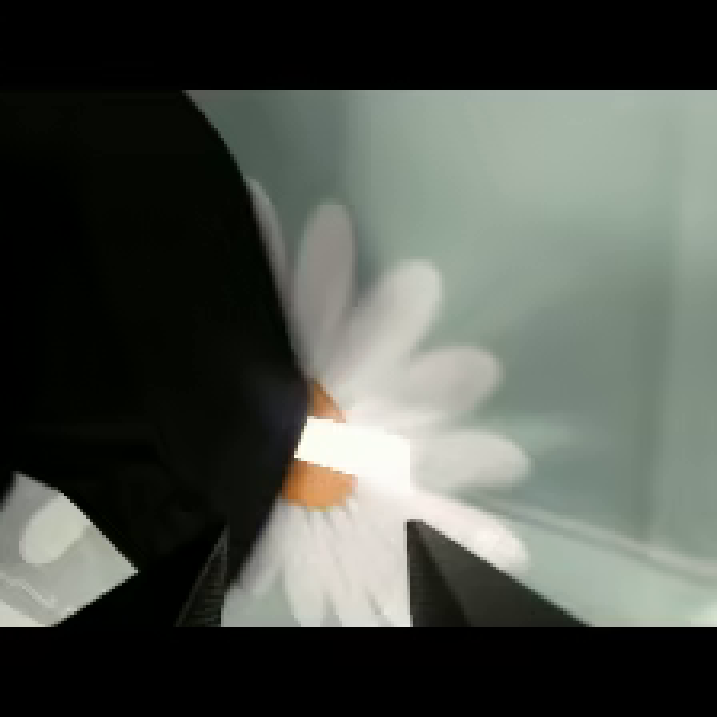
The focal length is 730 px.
camera range to the spot at pixel [596, 270] = 13 cm
farther object (the spot at pixel [430, 411] | the spot at pixel [632, 152]) = the spot at pixel [430, 411]
the spot at pixel [609, 545] depth (from camera) = 15 cm
distance from camera to the spot at pixel [651, 452] = 14 cm
the spot at pixel [417, 478] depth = 17 cm
estimated 3D distance, the spot at pixel [430, 411] to the spot at pixel [344, 203] = 5 cm
line length the spot at pixel [609, 545] to the spot at pixel [417, 478] = 4 cm
